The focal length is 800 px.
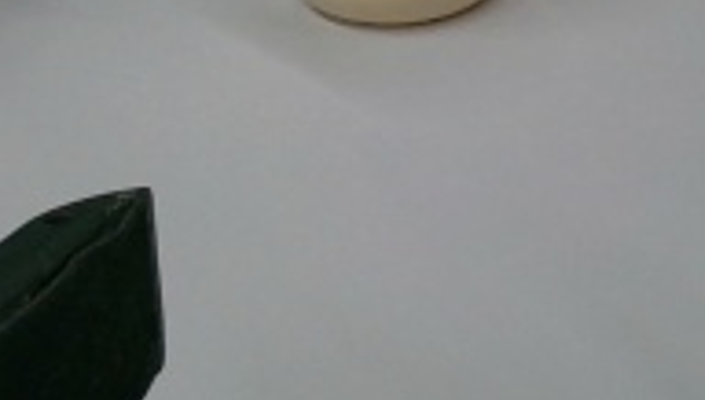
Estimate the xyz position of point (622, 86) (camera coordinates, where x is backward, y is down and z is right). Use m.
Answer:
(-0.293, -0.043, 0.103)

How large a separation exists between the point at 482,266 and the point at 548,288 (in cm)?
2.1

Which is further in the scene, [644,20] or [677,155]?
[644,20]

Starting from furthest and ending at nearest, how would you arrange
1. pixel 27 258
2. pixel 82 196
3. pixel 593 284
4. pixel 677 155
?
pixel 82 196
pixel 677 155
pixel 593 284
pixel 27 258

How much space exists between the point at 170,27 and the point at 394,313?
211mm

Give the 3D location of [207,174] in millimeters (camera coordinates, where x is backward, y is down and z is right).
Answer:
(-283, -9, -49)

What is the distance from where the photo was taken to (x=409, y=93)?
0.306 meters

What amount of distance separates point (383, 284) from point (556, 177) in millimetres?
70

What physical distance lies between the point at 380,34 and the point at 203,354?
0.579 feet

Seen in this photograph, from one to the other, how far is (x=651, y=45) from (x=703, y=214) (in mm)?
107

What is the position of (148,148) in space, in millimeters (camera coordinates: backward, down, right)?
(-300, -19, -73)

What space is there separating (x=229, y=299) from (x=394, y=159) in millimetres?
77

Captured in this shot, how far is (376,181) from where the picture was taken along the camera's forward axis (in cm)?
26.7

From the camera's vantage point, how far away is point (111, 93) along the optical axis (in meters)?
0.334

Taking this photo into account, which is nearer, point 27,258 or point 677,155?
point 27,258

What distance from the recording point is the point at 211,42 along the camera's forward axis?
1.179ft

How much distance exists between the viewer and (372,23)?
1.160 ft

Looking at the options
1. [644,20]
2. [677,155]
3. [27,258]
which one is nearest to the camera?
[27,258]

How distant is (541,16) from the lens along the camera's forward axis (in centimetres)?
34.4

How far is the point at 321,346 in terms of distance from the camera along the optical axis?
8.50 inches

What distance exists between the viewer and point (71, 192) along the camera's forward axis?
0.931 feet

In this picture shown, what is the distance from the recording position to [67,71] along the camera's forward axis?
13.85 inches

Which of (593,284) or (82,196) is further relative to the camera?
(82,196)
